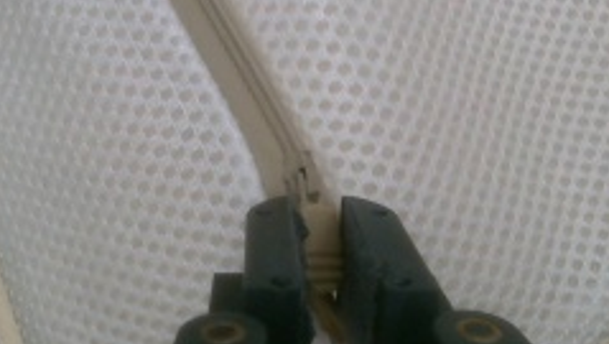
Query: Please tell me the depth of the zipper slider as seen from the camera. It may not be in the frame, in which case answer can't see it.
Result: 0.103 m
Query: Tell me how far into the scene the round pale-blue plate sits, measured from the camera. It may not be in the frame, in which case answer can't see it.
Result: can't see it
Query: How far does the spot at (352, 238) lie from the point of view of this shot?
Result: 0.090 m
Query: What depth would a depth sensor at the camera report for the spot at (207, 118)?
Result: 0.106 m
